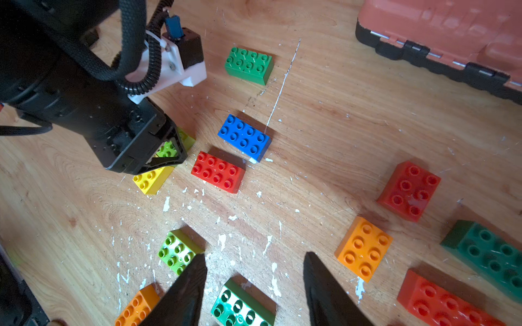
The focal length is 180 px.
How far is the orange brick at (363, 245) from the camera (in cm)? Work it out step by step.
True size ≈ 4.7 cm
Edge pixels: (350, 269), (375, 226)
Size in the image = sqrt((375 - 350)^2 + (269 - 226)^2) = 50 px
Distance = focal length * true size / size in the image = 180 * 4.7 / 50 = 16.9 cm
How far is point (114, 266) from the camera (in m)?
0.263
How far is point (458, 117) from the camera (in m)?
0.200
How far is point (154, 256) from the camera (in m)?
0.252
